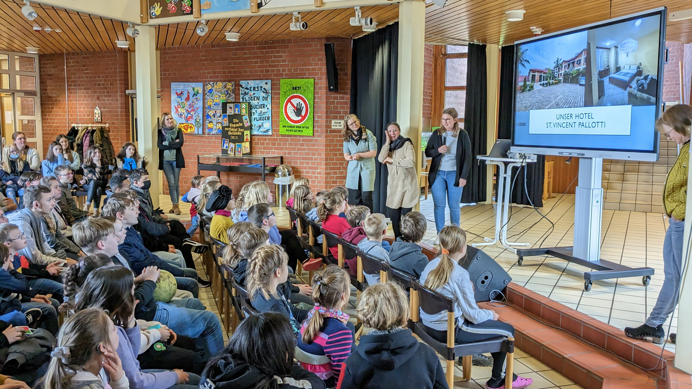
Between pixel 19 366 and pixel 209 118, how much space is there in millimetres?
7504

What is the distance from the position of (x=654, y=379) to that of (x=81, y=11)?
6.93 metres

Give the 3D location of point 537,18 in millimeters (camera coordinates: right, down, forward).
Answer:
(2429, -2237, 6711)

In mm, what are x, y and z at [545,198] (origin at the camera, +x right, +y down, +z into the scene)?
(3599, 63, 9539)

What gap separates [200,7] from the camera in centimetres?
678

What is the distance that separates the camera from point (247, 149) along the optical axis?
912cm

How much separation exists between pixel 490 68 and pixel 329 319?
24.3 ft

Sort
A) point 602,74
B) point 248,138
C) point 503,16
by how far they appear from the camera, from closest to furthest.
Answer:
1. point 602,74
2. point 503,16
3. point 248,138

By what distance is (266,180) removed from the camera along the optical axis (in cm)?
896

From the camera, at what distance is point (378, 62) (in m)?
7.20

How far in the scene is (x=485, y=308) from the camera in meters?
4.05

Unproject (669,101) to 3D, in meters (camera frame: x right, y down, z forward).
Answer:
(7.10, -2.05, 11.62)

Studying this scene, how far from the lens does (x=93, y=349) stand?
165 cm

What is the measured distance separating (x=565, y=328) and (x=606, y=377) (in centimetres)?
65

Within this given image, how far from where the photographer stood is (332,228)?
4379 mm

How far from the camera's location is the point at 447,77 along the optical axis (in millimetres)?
11328

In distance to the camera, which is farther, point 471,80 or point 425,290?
point 471,80

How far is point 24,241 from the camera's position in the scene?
124 inches

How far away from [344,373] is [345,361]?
42 millimetres

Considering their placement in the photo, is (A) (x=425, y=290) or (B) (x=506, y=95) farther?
(B) (x=506, y=95)

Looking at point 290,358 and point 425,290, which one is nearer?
point 290,358

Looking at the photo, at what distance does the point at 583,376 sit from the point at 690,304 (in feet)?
2.41

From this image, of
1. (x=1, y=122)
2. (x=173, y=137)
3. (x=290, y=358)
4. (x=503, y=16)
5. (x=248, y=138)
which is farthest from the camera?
(x=1, y=122)
